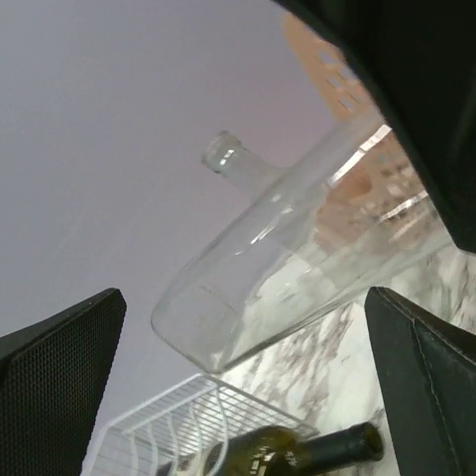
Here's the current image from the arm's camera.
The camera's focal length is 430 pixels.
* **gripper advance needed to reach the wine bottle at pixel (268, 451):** 2.1 centimetres.
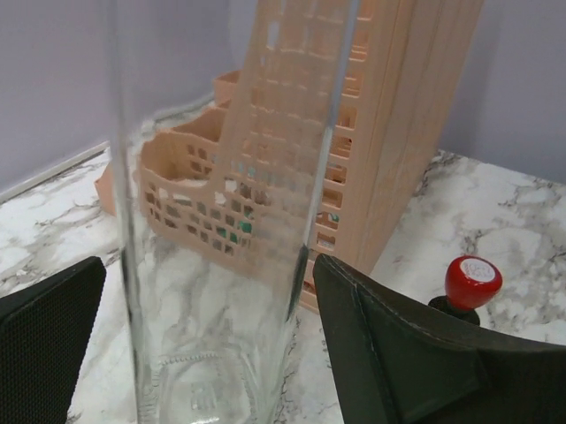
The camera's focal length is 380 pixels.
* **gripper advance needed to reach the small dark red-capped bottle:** 5.8 centimetres.
